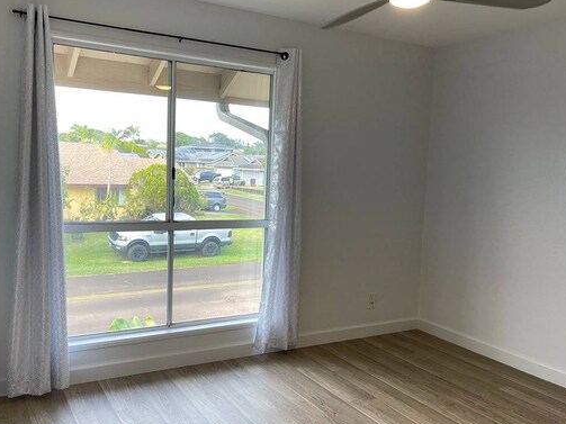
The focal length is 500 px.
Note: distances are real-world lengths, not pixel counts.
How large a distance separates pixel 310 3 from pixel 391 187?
168 centimetres

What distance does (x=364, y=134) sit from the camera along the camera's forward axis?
13.4 ft

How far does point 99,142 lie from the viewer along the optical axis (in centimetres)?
321

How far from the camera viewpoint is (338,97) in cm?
392

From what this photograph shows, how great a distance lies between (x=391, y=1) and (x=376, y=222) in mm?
2271

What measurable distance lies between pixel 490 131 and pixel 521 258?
1.01 m

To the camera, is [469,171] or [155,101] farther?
[469,171]

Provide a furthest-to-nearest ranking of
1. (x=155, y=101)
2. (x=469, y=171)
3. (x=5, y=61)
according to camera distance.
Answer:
(x=469, y=171) → (x=155, y=101) → (x=5, y=61)

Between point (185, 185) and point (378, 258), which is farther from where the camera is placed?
point (378, 258)

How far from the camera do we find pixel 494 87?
12.6 ft

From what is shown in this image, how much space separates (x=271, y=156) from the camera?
12.1 feet

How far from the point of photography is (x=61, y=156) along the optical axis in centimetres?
310

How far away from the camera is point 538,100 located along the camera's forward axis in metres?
3.52

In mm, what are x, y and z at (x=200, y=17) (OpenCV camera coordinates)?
(-543, -1287, 3353)

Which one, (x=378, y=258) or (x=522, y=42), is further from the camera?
(x=378, y=258)

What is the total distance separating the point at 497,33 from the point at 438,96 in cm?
72

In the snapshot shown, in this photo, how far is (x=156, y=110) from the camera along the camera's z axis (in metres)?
3.35

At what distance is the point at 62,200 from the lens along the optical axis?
305 centimetres

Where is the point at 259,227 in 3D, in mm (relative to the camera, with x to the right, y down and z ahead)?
(-177, 120, 3784)

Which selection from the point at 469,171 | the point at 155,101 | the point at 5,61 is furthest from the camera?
the point at 469,171

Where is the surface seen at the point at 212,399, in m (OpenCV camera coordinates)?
(-0.42, 1.13, 3.00)

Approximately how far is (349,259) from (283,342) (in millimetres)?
890

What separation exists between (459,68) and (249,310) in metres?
2.62
